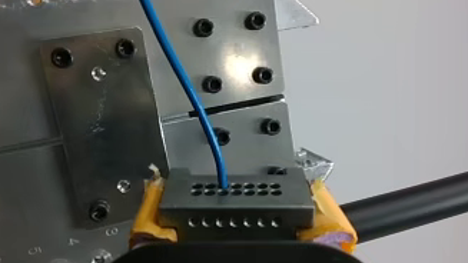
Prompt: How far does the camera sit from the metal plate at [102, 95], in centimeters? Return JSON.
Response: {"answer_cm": 21.8}

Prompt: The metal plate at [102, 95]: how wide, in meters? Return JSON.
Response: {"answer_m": 0.048}

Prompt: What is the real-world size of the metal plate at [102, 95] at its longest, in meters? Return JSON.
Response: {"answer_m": 0.098}

